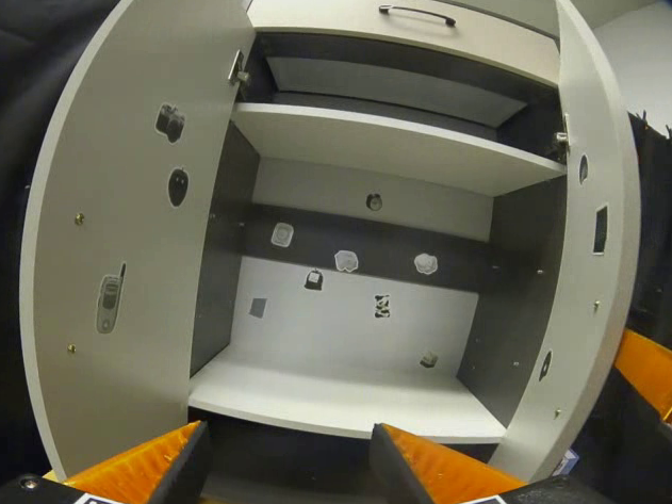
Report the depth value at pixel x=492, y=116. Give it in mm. Roughly 603 millimetres
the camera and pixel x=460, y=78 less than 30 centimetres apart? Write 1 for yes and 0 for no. 0
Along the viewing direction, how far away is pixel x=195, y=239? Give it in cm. Roughly 36.1 centimetres
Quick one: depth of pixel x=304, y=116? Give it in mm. Roughly 427 millimetres
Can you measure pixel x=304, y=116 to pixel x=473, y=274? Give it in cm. Roughly 46.0 centimetres
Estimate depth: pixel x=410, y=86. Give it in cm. Roughly 56.4 centimetres
